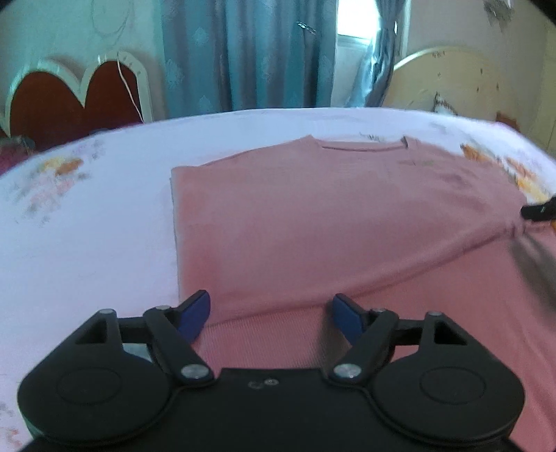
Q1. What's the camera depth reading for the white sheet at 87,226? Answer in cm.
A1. 20.5 cm

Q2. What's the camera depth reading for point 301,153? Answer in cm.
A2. 31.2 cm

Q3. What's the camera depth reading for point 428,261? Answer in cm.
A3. 17.8 cm

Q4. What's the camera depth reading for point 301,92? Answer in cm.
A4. 112.3 cm

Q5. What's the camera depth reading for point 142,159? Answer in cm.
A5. 30.8 cm

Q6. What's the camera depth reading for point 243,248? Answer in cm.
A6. 18.7 cm

